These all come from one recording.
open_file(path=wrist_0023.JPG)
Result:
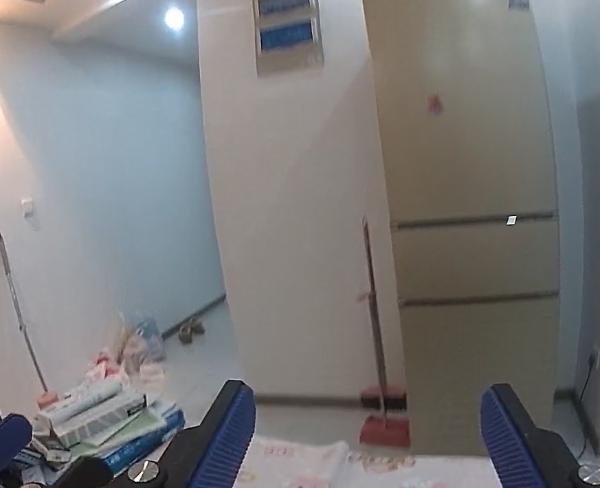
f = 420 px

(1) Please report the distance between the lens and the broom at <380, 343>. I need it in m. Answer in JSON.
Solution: {"estimate_m": 1.58}
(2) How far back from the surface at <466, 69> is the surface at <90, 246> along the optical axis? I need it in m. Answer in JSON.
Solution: {"estimate_m": 1.61}
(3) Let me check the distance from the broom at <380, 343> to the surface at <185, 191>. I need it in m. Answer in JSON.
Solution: {"estimate_m": 2.73}
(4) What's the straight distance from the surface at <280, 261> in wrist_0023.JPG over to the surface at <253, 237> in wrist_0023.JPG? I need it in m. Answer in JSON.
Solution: {"estimate_m": 0.17}
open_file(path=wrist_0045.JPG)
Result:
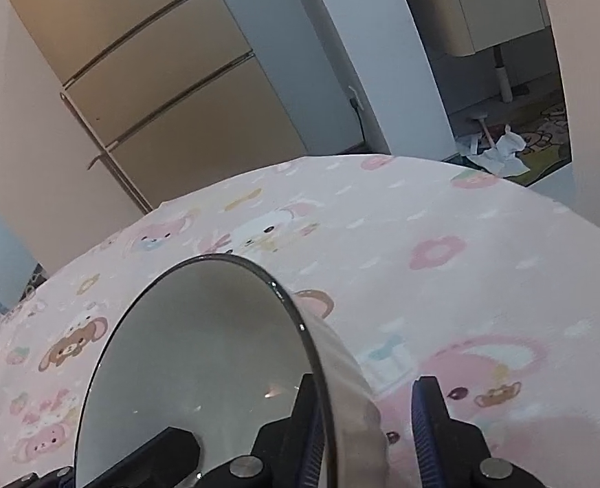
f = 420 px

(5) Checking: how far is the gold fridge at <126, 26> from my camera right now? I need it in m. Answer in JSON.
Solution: {"estimate_m": 0.99}
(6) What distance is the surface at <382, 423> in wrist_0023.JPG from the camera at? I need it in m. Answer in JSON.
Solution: {"estimate_m": 1.65}
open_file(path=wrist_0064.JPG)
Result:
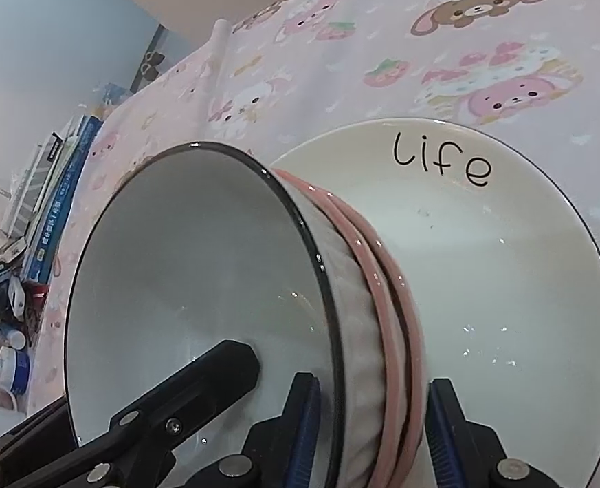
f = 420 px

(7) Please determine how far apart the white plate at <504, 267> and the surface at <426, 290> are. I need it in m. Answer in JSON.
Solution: {"estimate_m": 0.03}
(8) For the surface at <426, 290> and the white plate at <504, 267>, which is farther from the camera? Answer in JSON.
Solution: {"estimate": "surface at <426, 290>"}
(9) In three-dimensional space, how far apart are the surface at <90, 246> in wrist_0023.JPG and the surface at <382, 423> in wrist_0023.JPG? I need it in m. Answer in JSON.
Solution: {"estimate_m": 2.23}
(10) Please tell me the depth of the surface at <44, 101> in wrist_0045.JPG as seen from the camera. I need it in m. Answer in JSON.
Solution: {"estimate_m": 1.46}
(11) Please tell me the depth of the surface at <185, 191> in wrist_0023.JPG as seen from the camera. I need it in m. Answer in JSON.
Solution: {"estimate_m": 3.78}
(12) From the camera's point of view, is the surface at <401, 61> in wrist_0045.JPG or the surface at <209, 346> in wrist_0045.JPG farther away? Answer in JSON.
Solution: {"estimate": "surface at <401, 61> in wrist_0045.JPG"}
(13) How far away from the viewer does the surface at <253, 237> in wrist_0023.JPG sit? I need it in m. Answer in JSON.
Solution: {"estimate_m": 1.98}
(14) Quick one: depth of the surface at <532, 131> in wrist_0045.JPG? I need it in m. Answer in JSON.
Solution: {"estimate_m": 1.45}
